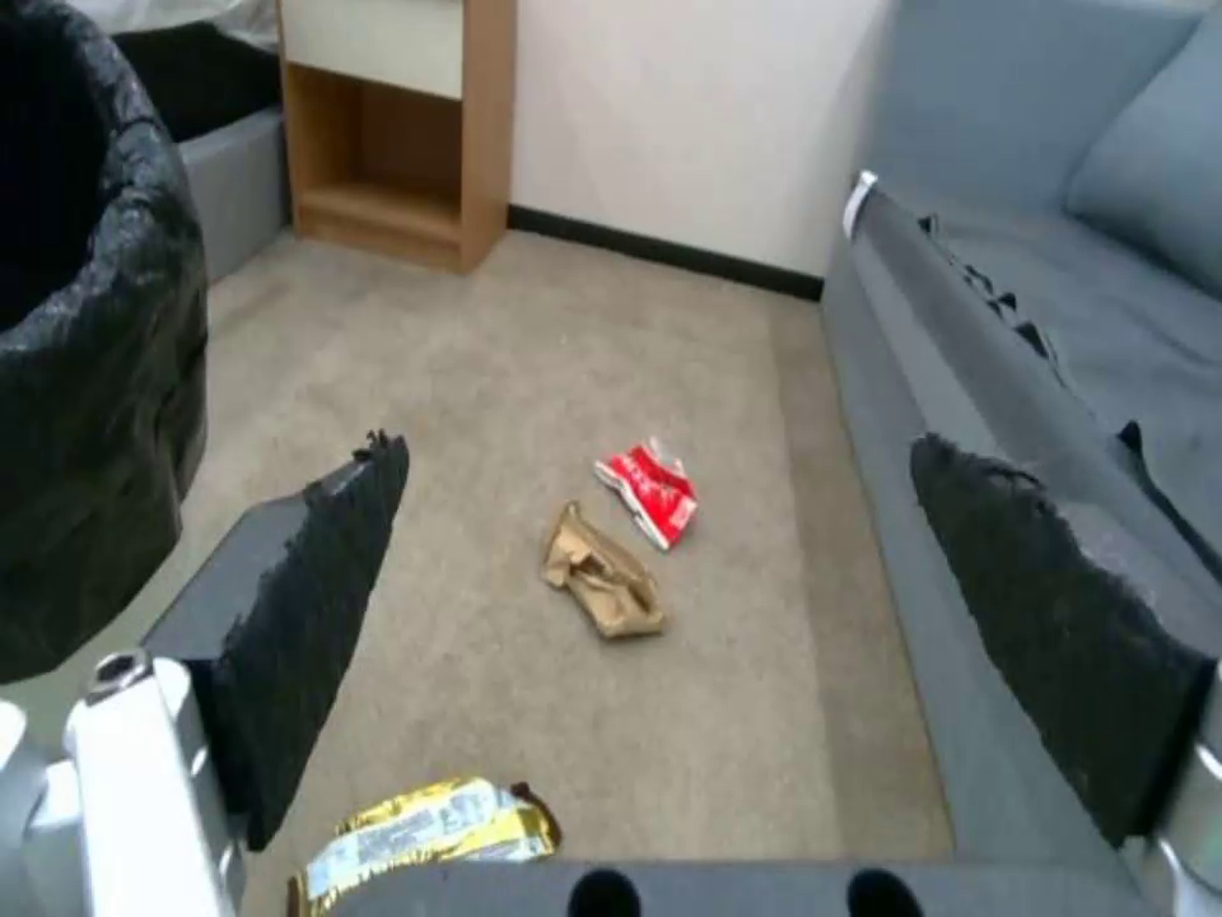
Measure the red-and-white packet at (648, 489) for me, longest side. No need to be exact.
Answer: 15 cm.
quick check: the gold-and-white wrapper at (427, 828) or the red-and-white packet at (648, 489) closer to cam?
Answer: The gold-and-white wrapper.
